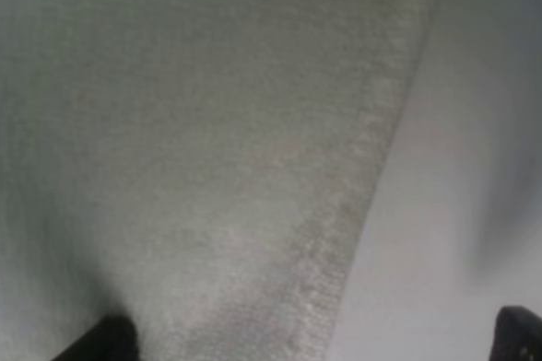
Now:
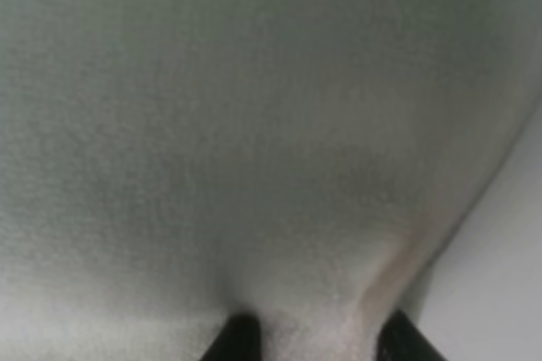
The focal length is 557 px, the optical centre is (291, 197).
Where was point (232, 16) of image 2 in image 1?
out of view
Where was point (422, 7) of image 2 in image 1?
out of view
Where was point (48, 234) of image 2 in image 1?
out of view
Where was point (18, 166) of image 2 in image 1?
out of view
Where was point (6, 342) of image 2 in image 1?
out of view
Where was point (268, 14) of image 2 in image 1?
out of view
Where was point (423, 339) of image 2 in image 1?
on the gripper
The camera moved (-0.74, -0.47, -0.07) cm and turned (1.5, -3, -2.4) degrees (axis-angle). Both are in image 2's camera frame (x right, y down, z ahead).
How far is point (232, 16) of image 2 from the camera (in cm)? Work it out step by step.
Match in image 1: out of view, so can't triangulate
Depth by eye: about 9.7 cm
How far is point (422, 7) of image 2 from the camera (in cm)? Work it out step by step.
Match in image 1: out of view, so can't triangulate
Depth by eye: about 10.0 cm
